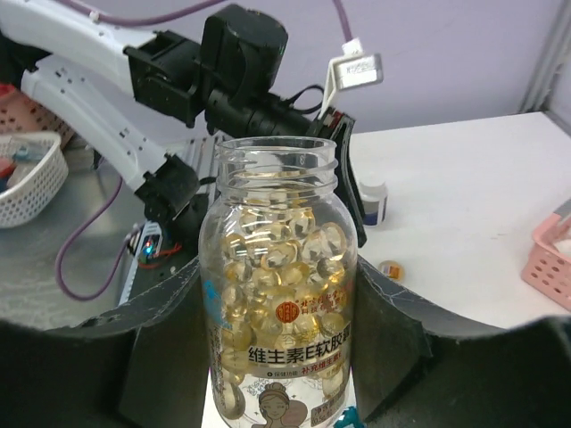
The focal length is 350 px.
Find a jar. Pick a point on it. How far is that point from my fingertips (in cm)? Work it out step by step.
Where the fingertips would meet: pixel (281, 254), depth ≈ 14.9 cm
Jar: pixel (278, 244), depth ≈ 9.3 cm
Ahead = object depth - fingertip depth = 9.3 - 14.9 = -5.6 cm
Right of the fingertips ≈ 0.0 cm
Down from the fingertips ≈ -0.9 cm
Straight-line distance = √(ahead² + right² + down²) = √((-5.6)² + 0.0² + (-0.9)²) = 5.7 cm
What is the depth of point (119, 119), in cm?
47.9
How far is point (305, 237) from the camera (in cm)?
9.5
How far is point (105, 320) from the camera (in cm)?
7.4
